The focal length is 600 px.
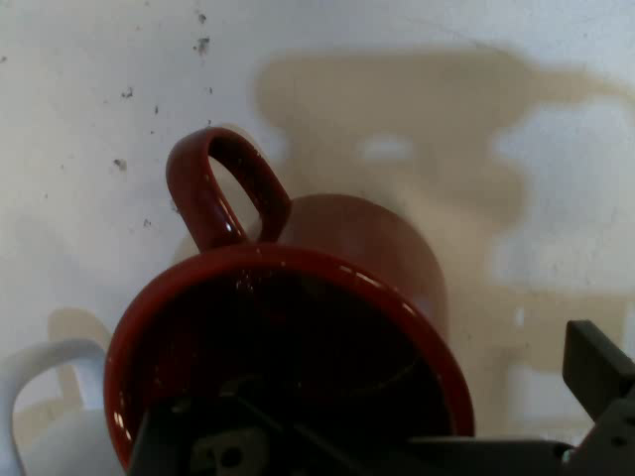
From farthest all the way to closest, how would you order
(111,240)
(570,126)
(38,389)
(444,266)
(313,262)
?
(38,389) → (111,240) → (444,266) → (570,126) → (313,262)

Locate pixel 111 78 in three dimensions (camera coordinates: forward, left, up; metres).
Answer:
(0.237, 0.081, 0.062)

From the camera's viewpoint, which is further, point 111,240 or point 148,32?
point 111,240

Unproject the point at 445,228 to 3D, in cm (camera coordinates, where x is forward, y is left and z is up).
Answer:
(22.7, -4.8, 0.3)

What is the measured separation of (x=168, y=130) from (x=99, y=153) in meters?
0.032

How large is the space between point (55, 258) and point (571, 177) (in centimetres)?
21.3

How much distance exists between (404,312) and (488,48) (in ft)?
0.362

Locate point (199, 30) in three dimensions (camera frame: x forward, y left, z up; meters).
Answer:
(0.225, 0.044, 0.077)

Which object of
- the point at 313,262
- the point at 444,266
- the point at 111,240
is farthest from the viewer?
the point at 111,240

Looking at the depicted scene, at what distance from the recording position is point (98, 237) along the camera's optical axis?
0.257 metres

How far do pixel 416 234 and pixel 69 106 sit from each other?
14.7 cm

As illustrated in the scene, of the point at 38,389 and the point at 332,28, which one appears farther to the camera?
the point at 38,389

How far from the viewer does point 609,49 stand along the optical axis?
0.654 ft

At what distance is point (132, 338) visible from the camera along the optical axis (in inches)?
6.34

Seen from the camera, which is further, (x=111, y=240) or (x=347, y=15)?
(x=111, y=240)

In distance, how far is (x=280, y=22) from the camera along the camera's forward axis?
219 mm

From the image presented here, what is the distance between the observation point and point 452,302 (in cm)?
23.4

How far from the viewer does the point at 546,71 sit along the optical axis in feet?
0.674

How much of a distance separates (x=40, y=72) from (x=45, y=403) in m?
0.153

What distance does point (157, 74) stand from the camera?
23.3 centimetres

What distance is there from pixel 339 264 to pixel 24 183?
6.85 inches

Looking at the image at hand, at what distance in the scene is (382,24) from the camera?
212mm

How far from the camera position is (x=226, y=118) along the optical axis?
23.3cm
